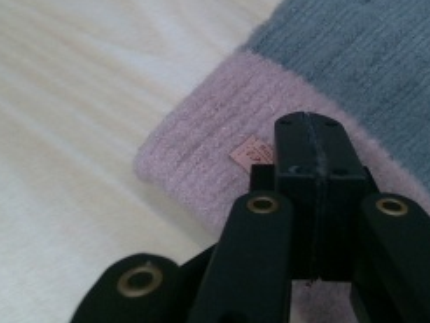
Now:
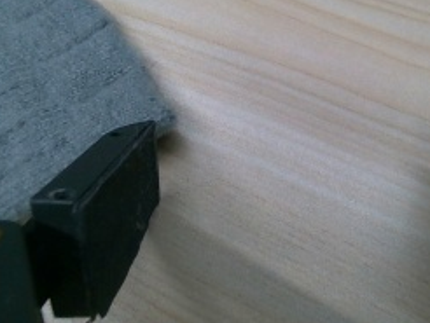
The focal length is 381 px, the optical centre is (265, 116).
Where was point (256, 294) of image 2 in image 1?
out of view
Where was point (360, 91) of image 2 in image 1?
hidden
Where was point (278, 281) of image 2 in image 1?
out of view
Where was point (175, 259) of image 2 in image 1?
out of view
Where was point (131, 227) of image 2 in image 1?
on the gripper
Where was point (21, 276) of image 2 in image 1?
on the gripper
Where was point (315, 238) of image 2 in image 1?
out of view
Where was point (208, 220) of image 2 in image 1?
out of view
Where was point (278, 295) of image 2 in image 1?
out of view
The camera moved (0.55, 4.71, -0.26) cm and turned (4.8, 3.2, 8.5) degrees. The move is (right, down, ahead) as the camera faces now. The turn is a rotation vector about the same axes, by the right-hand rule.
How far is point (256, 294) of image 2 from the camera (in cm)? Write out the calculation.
Match in image 1: out of view, so can't triangulate
Depth by eye: about 9.3 cm
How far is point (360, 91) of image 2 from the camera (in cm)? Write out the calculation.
Match in image 1: hidden, so can't triangulate
Depth by eye: about 12.1 cm
